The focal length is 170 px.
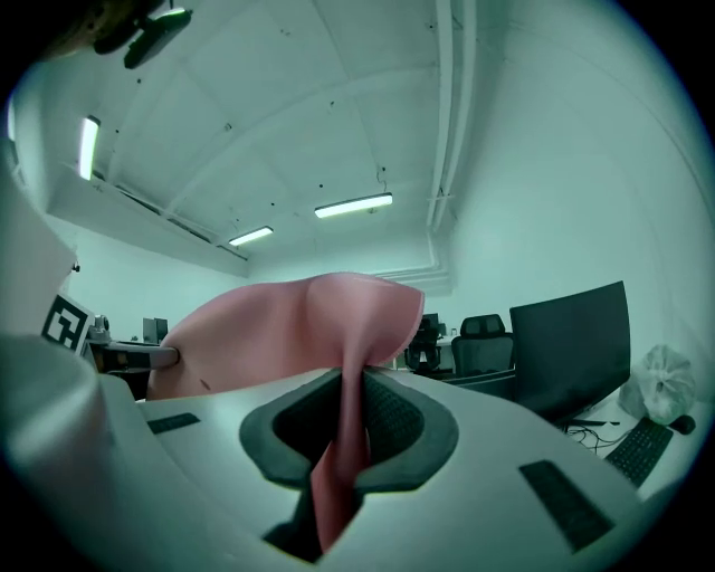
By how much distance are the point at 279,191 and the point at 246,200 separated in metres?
0.735

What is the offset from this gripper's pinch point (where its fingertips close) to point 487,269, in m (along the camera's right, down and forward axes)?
(1.588, -0.212, 1.636)

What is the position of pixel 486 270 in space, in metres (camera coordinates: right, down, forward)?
(1.593, -0.148, 1.777)

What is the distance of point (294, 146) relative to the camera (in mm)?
1850

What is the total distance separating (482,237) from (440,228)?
162.6 centimetres

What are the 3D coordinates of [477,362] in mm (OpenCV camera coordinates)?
(922, 608, 1060)

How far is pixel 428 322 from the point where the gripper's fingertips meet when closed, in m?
2.539

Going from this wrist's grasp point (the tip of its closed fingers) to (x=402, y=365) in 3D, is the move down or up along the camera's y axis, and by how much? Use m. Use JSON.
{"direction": "down", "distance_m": 1.494}

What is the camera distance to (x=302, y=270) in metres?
4.076

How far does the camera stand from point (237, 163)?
6.235ft

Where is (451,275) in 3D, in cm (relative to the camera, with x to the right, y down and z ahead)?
(188.5, -15.0, 308.8)

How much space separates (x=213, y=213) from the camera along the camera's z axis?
281.4 centimetres

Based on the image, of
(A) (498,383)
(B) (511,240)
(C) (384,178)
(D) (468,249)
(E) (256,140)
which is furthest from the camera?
(C) (384,178)

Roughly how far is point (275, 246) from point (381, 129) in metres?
3.854

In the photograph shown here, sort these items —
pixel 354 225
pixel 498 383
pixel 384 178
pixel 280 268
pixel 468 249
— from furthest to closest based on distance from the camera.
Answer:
1. pixel 280 268
2. pixel 354 225
3. pixel 384 178
4. pixel 468 249
5. pixel 498 383

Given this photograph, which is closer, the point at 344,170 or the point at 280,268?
the point at 344,170

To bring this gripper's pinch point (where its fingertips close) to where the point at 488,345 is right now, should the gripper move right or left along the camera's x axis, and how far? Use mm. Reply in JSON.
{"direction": "right", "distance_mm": 1006}

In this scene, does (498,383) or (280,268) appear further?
(280,268)

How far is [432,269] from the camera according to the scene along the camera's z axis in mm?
2940

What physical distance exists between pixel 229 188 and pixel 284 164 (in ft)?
3.778

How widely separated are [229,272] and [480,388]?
5334mm

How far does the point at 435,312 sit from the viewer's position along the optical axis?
10.415 feet

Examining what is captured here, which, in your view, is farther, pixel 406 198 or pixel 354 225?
pixel 354 225

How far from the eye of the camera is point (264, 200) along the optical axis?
276.0cm

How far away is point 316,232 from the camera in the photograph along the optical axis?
153.13 inches

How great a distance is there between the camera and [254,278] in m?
4.531

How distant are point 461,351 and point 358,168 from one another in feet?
8.831
